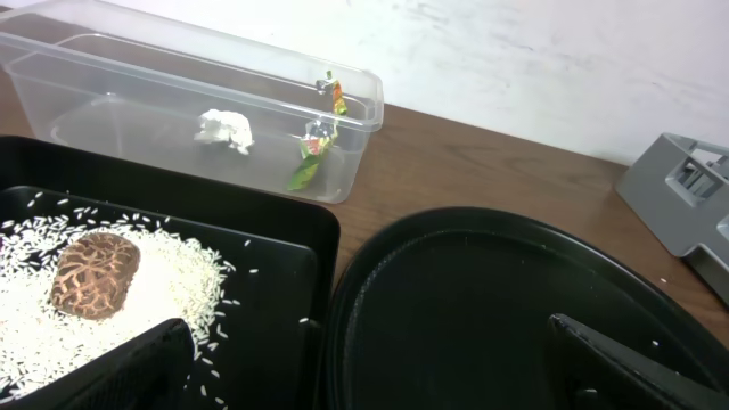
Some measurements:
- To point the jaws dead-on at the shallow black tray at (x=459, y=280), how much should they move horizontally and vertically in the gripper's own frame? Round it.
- right by 3 in; down by 5 in
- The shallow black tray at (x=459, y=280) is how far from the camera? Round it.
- around 13 in
